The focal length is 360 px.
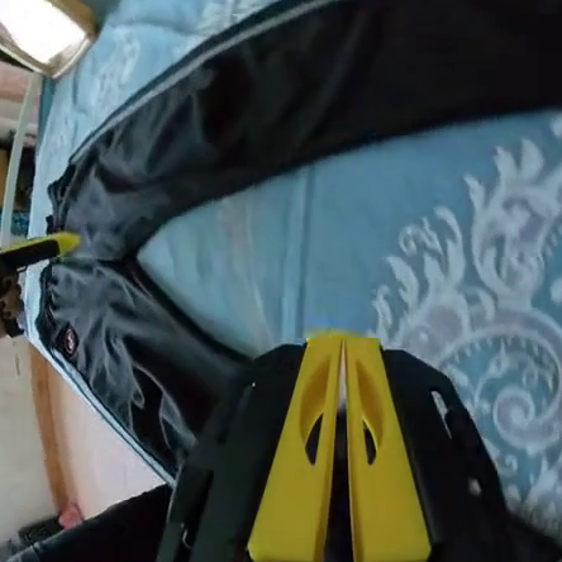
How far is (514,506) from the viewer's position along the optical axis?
0.170 meters

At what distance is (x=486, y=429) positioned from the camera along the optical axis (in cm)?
19.1

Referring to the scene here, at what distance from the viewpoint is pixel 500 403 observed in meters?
0.187

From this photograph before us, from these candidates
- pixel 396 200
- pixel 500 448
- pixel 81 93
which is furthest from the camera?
pixel 81 93

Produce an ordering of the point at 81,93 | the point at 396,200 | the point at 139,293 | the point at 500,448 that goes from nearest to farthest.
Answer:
the point at 500,448 → the point at 396,200 → the point at 139,293 → the point at 81,93

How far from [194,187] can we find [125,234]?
164 millimetres

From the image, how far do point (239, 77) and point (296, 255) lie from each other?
213 mm

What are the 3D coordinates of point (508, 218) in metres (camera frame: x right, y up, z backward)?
(0.139, 0.045, -0.194)

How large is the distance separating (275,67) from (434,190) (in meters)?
0.210

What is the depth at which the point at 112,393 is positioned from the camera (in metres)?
0.524

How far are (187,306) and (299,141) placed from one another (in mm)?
211

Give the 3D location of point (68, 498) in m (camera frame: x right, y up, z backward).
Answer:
(-2.468, -2.226, -3.124)

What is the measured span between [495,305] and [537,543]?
0.167 meters

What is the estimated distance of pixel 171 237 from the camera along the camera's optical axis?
0.425 meters

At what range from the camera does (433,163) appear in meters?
0.229

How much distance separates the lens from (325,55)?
289mm

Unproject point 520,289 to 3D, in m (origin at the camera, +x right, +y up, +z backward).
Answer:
(0.145, 0.000, -0.186)

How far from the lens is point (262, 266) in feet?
1.076

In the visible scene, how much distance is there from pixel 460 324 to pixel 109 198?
0.526 meters

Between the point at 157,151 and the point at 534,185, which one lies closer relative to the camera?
the point at 534,185

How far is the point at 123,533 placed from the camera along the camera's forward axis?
475mm

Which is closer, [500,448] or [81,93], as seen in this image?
[500,448]

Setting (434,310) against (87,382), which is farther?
(87,382)
